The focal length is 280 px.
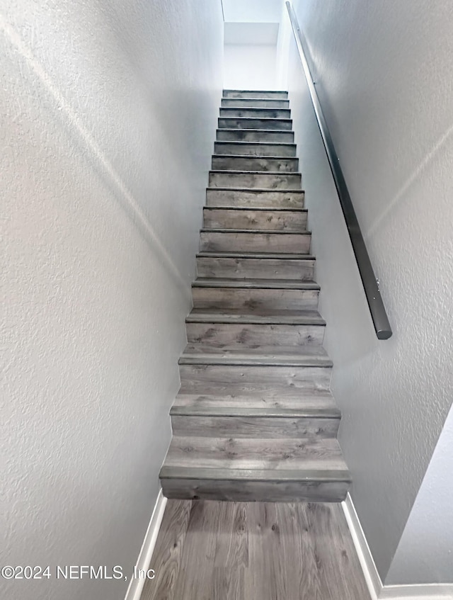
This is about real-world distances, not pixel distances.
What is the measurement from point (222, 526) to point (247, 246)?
5.33 feet

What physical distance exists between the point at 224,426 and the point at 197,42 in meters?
2.31

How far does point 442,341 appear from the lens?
0.67 meters

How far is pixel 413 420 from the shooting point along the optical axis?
78cm

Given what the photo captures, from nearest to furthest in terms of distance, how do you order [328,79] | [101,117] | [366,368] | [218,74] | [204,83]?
[101,117] < [366,368] < [328,79] < [204,83] < [218,74]

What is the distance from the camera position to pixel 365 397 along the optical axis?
3.51ft

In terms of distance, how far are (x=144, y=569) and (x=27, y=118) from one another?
134cm

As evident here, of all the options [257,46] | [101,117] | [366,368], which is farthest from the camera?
[257,46]

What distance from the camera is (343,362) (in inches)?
51.3

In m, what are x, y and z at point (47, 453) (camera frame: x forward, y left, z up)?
(0.52, 0.33, -0.28)

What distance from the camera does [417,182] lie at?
2.56ft

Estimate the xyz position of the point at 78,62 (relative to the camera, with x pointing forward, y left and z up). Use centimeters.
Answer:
(57, 30, 48)

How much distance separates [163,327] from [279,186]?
183 cm

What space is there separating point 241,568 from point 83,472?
2.57 feet

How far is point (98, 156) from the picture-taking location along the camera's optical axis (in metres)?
0.66

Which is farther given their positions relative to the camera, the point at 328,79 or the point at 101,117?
the point at 328,79

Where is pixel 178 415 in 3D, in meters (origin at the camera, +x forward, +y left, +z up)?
(1.34, 0.23, -0.54)

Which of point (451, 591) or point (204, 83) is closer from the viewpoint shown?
point (451, 591)

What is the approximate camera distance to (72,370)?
589 mm

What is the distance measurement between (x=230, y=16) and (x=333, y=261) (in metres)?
4.79

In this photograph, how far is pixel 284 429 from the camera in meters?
1.34

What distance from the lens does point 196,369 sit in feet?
4.86

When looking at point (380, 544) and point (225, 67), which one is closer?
point (380, 544)
